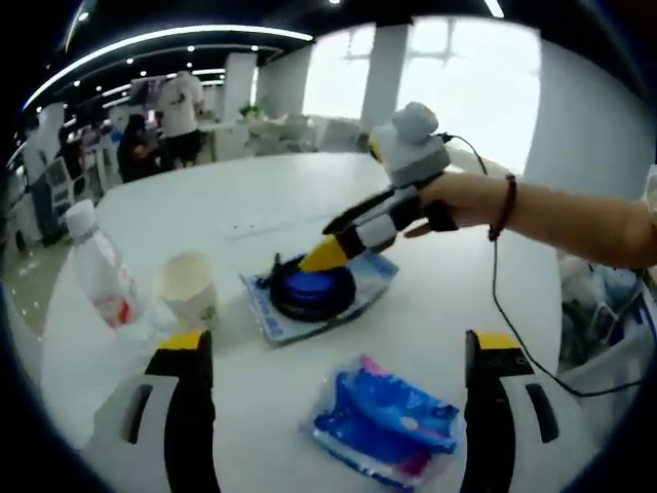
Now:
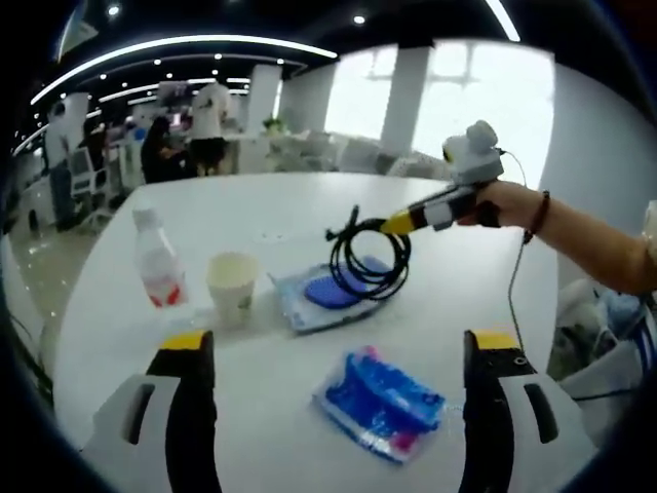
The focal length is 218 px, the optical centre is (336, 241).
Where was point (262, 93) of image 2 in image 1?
[238, 82]
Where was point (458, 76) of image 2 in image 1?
[439, 52]
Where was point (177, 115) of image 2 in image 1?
[151, 112]
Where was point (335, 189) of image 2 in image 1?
[314, 170]
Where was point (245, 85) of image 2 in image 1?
[221, 75]
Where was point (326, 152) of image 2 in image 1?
[305, 135]
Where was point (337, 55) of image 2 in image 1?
[312, 38]
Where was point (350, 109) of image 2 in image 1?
[328, 90]
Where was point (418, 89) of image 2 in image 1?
[397, 67]
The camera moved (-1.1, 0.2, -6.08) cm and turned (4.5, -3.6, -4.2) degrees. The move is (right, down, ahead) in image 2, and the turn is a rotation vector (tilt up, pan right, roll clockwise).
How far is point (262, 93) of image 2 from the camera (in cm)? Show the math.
Same point in image 1: (238, 82)
Lens distortion: too large to triangulate
Depth ≈ 434.9 cm
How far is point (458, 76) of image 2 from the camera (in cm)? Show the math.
Same point in image 1: (439, 52)
Lens distortion: too large to triangulate
Depth ≈ 173.0 cm
